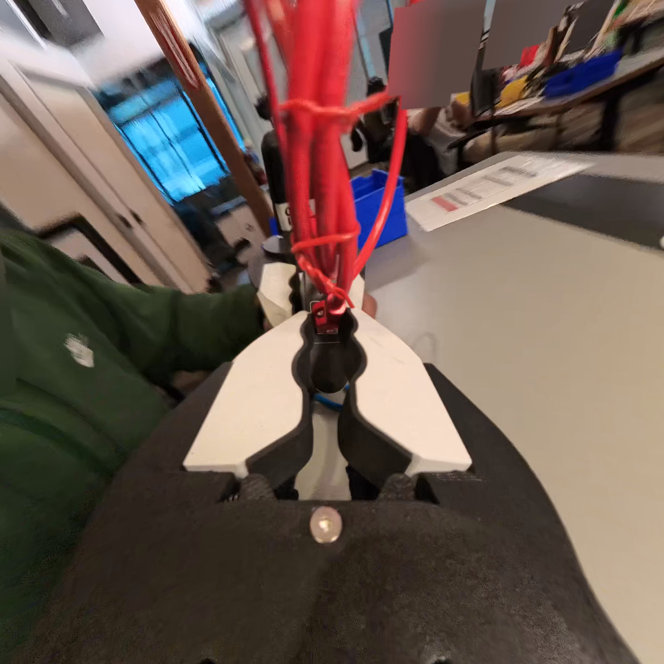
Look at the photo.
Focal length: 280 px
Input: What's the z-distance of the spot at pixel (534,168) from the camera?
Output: 21.6in.
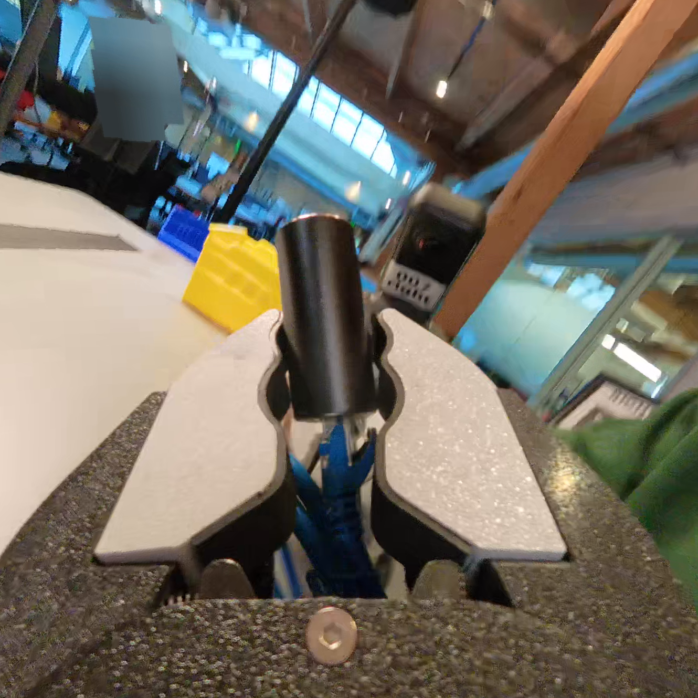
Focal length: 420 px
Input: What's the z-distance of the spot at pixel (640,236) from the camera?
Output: 131.0in.
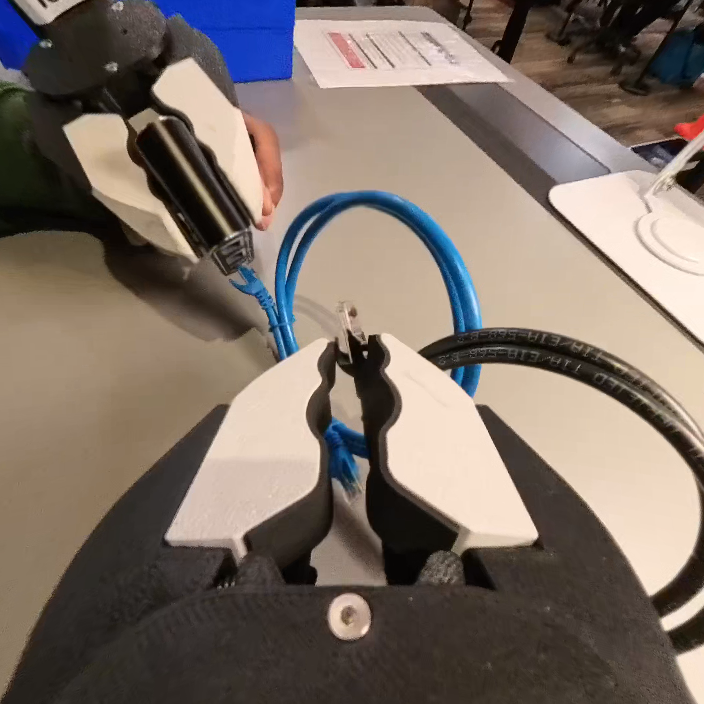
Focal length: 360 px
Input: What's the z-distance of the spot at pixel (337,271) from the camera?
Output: 11.4in.
